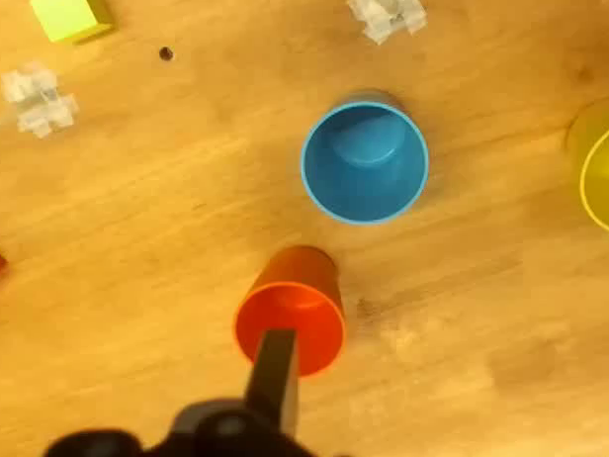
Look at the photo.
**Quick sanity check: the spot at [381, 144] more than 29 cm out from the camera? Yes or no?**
Yes.

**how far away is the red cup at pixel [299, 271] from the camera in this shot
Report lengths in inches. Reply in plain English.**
The red cup at pixel [299, 271] has a depth from the camera of 19.6 in.

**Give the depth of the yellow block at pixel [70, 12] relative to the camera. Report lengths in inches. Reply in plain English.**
Along the camera's viewing axis, the yellow block at pixel [70, 12] is 18.9 in out.

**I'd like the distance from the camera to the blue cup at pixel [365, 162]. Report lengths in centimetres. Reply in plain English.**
The blue cup at pixel [365, 162] lies at roughly 52.2 cm from the camera.

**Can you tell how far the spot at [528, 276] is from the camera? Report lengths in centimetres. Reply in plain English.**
The estimated depth of the spot at [528, 276] from the camera is 55.0 cm.

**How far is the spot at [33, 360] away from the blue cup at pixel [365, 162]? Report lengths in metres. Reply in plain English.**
Measured in 3D, the distance from the spot at [33, 360] to the blue cup at pixel [365, 162] is 0.332 m.

